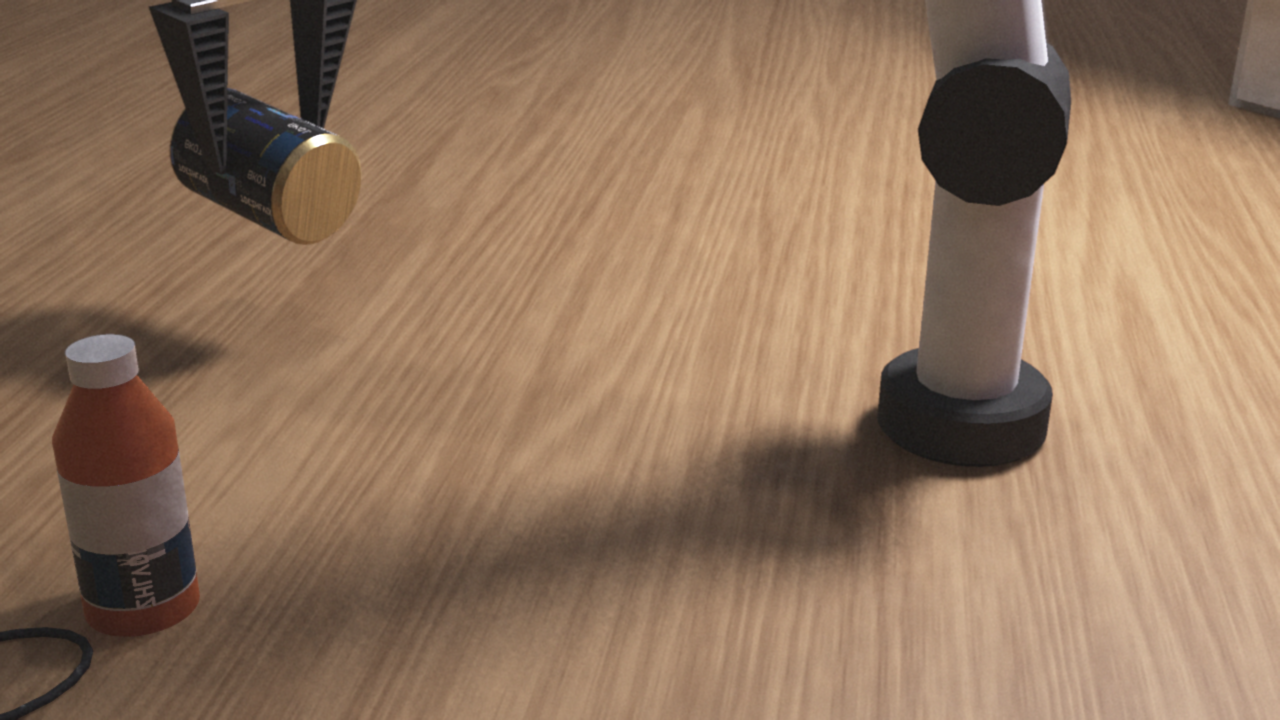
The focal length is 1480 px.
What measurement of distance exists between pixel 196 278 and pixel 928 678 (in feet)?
2.182

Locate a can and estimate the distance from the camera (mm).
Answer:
(273, 170), 917 mm

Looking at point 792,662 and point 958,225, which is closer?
point 792,662

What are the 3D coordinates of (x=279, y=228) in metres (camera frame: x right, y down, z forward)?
(-0.226, -0.083, 0.932)

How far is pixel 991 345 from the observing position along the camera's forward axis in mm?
854

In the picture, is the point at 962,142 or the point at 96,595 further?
the point at 962,142

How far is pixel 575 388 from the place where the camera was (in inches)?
37.61

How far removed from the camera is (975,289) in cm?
84.0

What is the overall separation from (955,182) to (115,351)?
439 mm

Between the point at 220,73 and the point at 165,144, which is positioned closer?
the point at 220,73

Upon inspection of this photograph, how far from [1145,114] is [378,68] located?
82.9 centimetres

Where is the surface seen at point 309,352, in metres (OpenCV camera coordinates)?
(-0.223, -0.005, 1.000)

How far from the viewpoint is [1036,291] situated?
1.105m

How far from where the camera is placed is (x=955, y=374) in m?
0.865

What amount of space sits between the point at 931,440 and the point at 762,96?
2.567ft

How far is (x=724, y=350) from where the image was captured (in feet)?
3.308

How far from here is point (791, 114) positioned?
1.516 meters

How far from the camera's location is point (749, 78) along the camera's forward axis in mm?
1640
